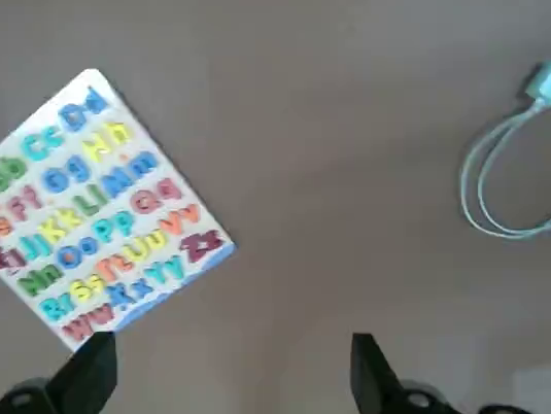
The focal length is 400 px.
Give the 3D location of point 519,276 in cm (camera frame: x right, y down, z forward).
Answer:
(36.3, 10.4, 60.6)

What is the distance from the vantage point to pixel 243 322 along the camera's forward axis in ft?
1.959

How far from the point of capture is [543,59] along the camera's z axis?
0.524 m

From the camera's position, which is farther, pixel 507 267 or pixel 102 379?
pixel 507 267

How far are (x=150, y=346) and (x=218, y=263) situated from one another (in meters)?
0.175

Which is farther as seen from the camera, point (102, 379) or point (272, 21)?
point (272, 21)

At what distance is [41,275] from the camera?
55.1 cm

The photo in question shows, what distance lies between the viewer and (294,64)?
1.650ft

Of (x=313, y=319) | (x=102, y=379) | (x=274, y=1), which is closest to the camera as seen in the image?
(x=102, y=379)

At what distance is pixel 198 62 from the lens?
49.4 centimetres

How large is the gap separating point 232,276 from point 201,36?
323 millimetres

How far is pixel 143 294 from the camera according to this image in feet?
1.859

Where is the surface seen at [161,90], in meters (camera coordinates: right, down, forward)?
(-0.145, -0.148, 0.499)

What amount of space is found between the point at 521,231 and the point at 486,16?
297 millimetres

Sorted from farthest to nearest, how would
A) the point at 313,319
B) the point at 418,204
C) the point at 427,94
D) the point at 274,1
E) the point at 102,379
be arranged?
1. the point at 313,319
2. the point at 418,204
3. the point at 427,94
4. the point at 274,1
5. the point at 102,379

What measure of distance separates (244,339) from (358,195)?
0.903 feet

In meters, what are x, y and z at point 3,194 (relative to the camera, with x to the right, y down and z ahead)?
(-0.366, -0.017, 0.517)

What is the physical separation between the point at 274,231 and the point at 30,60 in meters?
0.380

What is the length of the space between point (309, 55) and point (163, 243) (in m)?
0.315

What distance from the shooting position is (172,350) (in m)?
0.601

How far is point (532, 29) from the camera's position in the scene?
51.3cm

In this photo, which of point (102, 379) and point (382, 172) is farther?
point (382, 172)

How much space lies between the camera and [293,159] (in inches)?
21.07
